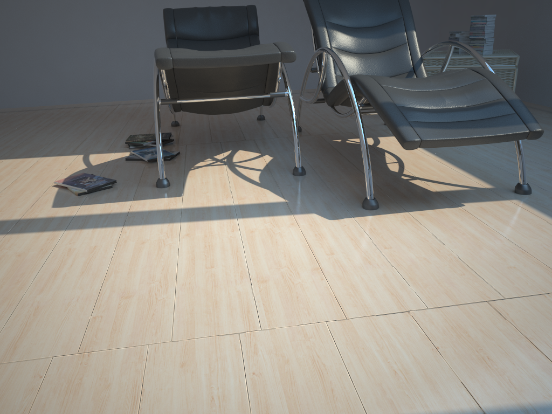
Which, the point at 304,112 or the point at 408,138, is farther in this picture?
the point at 304,112

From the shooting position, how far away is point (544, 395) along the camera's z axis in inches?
42.4

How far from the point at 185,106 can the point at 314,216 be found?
4.63 ft

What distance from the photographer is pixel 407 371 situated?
1.17 metres

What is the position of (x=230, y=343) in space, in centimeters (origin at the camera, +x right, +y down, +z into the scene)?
(-12, 37, 130)

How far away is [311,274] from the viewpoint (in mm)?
1640

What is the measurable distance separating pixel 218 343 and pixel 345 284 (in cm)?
48

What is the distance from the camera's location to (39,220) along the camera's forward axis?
7.29 feet

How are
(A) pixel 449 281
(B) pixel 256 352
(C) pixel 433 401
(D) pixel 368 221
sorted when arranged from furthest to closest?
(D) pixel 368 221, (A) pixel 449 281, (B) pixel 256 352, (C) pixel 433 401

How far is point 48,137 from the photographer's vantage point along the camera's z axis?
3989 mm

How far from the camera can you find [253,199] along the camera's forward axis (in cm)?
237

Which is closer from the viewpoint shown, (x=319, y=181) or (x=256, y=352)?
(x=256, y=352)

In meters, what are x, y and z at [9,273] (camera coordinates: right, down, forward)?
(-0.97, 0.24, 1.74)

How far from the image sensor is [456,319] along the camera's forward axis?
53.6 inches

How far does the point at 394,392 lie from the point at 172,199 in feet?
5.24

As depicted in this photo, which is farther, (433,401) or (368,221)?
(368,221)

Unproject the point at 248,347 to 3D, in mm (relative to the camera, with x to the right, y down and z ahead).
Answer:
(-74, 377, 1283)

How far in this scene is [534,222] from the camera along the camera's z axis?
6.43 feet

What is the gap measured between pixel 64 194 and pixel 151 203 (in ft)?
1.81

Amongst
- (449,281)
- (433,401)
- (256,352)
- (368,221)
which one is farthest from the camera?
(368,221)

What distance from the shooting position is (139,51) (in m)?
5.38

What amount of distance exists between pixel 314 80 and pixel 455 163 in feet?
10.9

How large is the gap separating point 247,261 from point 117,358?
2.01 feet
